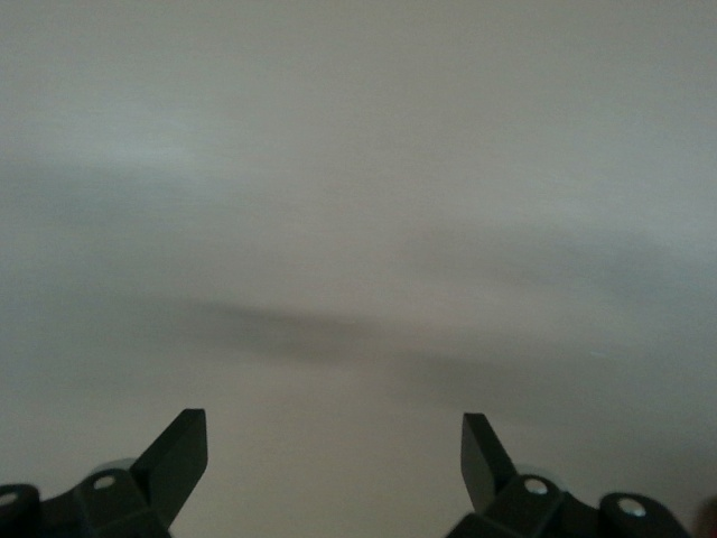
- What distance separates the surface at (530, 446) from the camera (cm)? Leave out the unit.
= 27.8
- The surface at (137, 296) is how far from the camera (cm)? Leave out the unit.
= 27.5
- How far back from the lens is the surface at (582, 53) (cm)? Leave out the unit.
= 24.3
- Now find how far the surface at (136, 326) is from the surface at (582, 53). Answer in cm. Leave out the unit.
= 31.5
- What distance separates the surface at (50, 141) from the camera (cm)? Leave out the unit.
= 26.3
